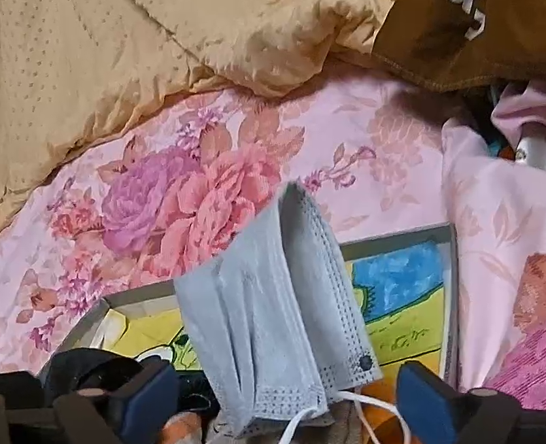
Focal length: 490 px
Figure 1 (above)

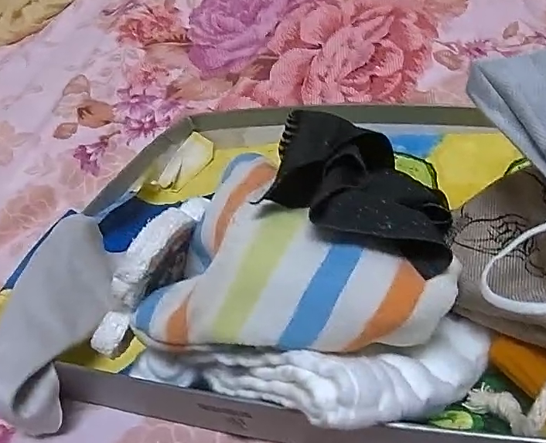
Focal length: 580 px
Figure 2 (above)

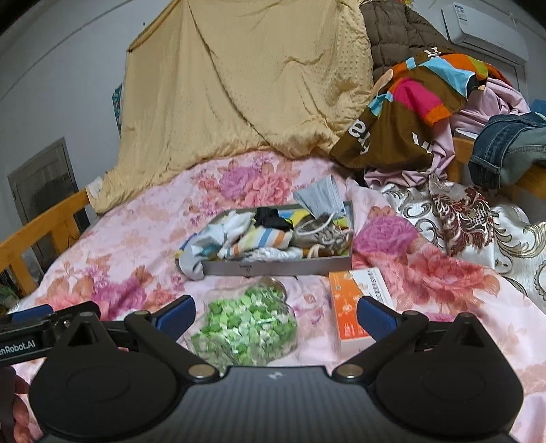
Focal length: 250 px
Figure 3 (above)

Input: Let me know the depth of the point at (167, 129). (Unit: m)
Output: 0.917 metres
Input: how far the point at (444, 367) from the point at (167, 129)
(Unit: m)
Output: 1.111 metres
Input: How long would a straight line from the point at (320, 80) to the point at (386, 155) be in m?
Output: 0.535 metres
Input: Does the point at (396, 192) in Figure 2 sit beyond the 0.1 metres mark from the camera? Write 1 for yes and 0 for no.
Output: 1
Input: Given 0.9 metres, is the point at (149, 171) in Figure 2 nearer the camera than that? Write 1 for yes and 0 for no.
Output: 1
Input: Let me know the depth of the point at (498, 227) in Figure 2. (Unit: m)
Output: 0.217 metres
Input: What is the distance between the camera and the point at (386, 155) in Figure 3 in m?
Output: 0.559 metres
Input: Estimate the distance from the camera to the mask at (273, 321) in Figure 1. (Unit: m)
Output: 0.172 metres
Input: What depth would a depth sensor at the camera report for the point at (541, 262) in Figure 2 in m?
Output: 0.190 metres
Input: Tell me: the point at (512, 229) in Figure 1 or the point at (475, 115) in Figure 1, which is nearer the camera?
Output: the point at (512, 229) in Figure 1
